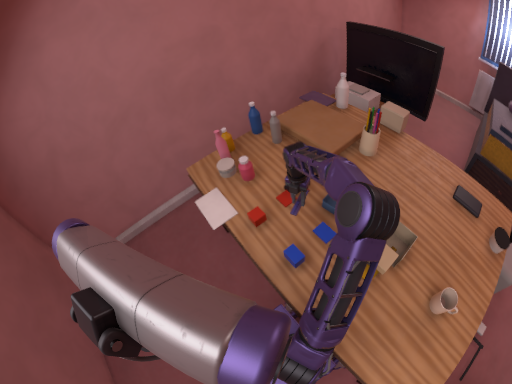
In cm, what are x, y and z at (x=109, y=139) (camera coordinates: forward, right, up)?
(138.4, -113.5, 40.7)

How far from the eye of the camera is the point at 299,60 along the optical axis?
1994 millimetres

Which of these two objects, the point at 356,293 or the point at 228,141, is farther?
the point at 228,141

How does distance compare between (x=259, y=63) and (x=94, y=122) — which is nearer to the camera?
(x=94, y=122)

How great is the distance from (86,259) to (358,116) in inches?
62.95

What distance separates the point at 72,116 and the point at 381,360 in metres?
2.16

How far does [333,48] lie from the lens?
213.1 cm

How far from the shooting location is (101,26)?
863 millimetres

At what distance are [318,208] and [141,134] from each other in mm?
1443

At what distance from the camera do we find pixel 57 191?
1269 millimetres

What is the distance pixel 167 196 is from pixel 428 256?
2132mm

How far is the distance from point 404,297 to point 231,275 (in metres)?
1.24

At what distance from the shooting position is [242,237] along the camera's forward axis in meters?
0.93

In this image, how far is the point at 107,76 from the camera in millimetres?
1110

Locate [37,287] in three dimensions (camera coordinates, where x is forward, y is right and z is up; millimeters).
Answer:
(975, -1747, -764)

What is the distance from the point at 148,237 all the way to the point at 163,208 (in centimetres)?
33.2

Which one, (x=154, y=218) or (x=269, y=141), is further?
(x=154, y=218)

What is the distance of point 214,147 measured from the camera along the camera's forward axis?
2.07 meters

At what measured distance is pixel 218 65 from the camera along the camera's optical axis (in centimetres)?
157.4

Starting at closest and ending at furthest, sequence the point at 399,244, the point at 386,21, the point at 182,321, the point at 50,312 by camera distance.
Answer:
the point at 182,321
the point at 399,244
the point at 50,312
the point at 386,21

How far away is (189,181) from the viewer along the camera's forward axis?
2122 millimetres

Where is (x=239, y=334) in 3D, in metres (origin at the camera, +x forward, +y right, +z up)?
(0.110, -0.010, -0.085)

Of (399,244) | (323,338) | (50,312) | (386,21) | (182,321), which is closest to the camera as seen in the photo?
(182,321)
